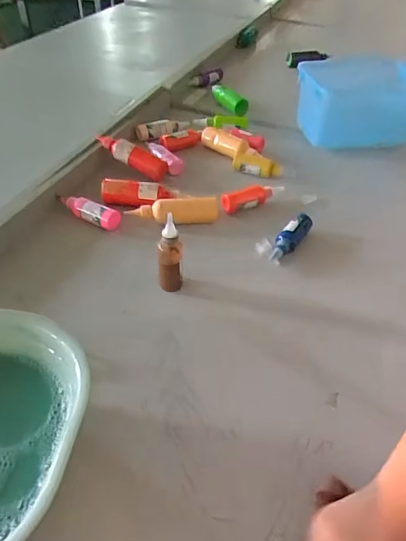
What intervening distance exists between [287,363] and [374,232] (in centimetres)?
28.6

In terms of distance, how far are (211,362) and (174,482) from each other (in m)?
0.14

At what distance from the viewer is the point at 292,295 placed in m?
0.57

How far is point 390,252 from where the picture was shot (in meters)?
0.64

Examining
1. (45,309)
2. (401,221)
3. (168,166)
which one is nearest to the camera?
(45,309)

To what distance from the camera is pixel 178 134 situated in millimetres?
842

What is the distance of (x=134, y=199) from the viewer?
0.69 m

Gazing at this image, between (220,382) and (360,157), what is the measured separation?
58.4cm

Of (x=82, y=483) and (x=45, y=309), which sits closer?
(x=82, y=483)

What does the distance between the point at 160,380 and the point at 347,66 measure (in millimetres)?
712

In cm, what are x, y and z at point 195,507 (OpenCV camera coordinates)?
(-0.6, 21.2, 38.4)

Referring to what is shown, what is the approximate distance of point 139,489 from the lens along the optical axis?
390 mm

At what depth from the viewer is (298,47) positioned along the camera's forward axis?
1.59 meters

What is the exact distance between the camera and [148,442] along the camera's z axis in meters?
0.42

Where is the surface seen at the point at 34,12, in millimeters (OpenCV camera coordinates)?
(-856, -1315, 2191)

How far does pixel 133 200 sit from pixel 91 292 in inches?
7.84

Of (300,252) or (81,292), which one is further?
(300,252)

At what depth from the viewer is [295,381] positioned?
48.2 cm

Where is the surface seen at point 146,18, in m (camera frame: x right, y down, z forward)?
(-0.190, -0.856, 1.461)

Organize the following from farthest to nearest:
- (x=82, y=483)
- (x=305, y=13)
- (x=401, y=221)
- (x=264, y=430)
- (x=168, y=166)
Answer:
1. (x=305, y=13)
2. (x=168, y=166)
3. (x=401, y=221)
4. (x=264, y=430)
5. (x=82, y=483)

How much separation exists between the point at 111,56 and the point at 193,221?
861 millimetres

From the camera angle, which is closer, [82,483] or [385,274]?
[82,483]

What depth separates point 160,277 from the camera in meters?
0.55
